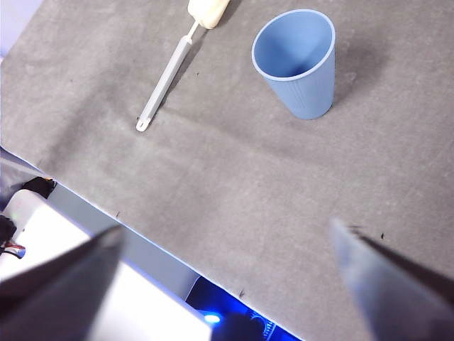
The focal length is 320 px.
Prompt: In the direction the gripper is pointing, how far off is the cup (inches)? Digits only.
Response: 11.0

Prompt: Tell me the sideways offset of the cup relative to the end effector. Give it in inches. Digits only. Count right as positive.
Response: 2.8

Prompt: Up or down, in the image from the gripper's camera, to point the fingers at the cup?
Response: up

